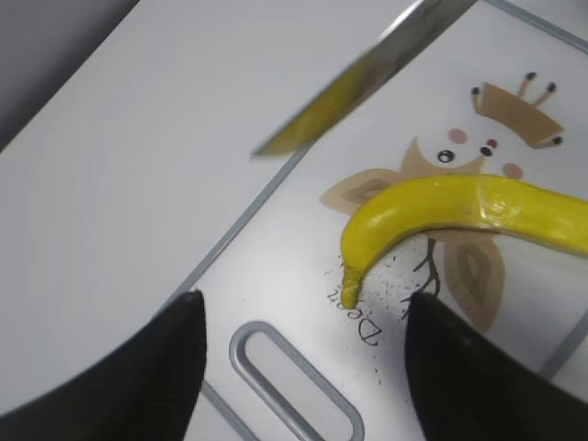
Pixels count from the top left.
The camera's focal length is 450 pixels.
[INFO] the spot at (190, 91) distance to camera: 14.9 in
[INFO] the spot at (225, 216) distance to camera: 13.7 in
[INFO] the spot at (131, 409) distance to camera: 3.0 in
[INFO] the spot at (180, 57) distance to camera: 15.3 in
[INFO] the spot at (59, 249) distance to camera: 14.8 in
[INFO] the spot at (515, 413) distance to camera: 2.6 in
